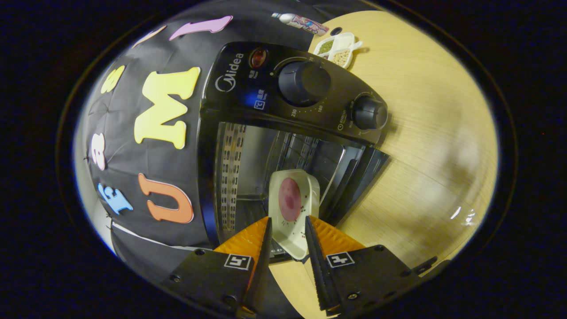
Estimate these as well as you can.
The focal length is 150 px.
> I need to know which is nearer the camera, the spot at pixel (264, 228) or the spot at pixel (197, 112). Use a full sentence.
Between the spot at pixel (197, 112) and the spot at pixel (264, 228), the nearer to the camera turns out to be the spot at pixel (264, 228).
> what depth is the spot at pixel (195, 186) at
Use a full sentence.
The spot at pixel (195, 186) sits 0.520 m from the camera.
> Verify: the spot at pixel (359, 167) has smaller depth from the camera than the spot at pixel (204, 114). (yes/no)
no
